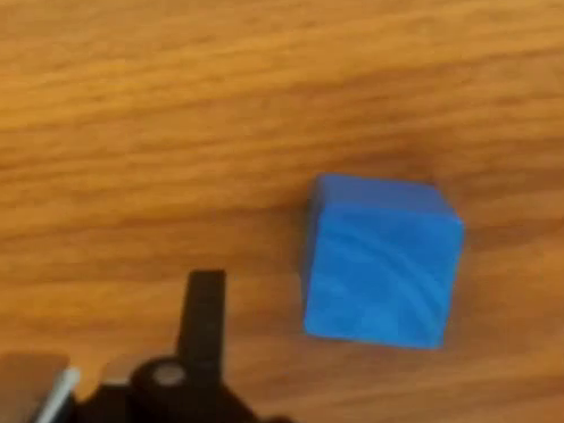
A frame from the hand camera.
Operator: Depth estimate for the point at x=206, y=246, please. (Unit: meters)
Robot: 0.220
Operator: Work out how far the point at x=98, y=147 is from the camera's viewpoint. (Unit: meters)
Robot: 0.215
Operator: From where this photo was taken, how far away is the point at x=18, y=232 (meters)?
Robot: 0.221
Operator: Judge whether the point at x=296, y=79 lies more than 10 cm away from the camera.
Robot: yes
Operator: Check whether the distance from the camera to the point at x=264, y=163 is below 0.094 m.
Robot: no
